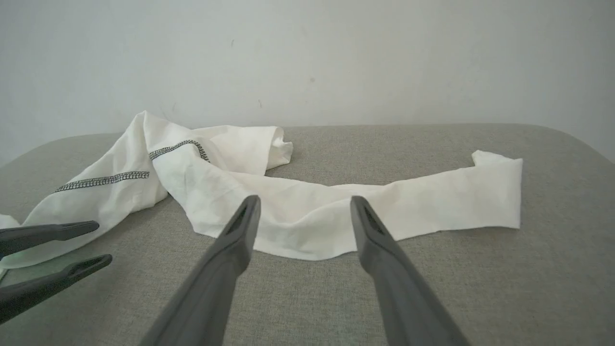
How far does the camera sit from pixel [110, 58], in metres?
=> 0.519m
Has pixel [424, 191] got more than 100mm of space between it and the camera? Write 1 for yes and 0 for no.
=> 1
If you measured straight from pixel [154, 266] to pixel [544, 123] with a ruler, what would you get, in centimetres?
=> 70.2cm
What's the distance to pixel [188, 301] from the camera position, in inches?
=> 2.4in
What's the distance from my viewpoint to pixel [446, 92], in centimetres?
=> 46.2cm
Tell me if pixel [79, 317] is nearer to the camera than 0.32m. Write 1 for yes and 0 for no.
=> 1
